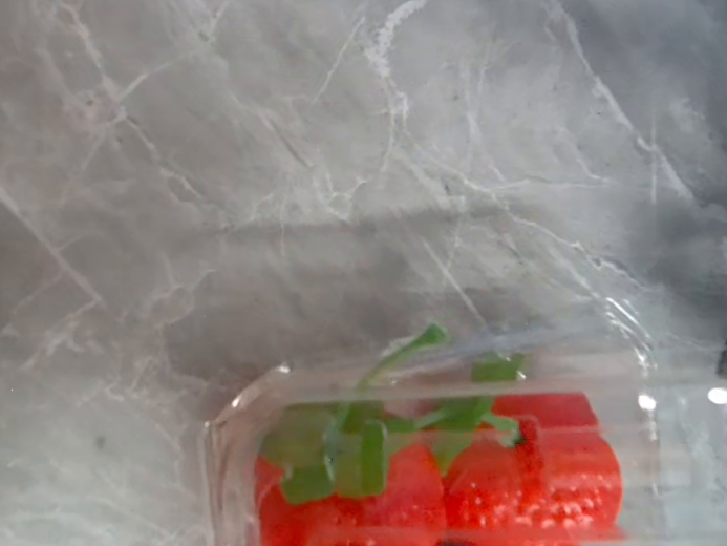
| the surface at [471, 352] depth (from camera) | 18.5 cm. |
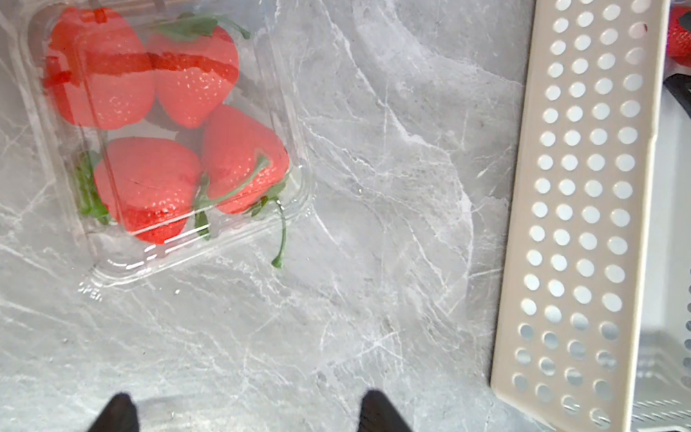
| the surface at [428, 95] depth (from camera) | 29.8 cm. |
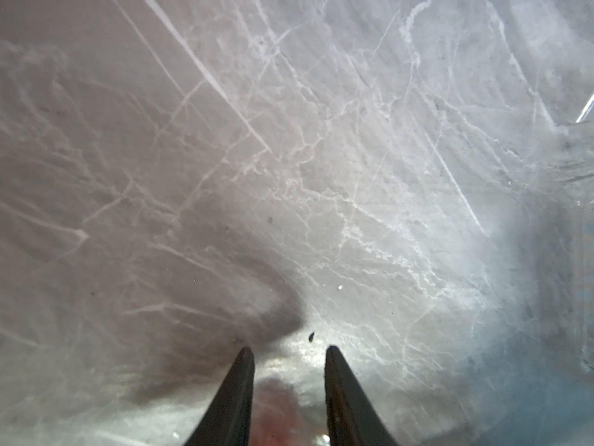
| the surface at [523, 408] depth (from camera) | 16.4 cm. |
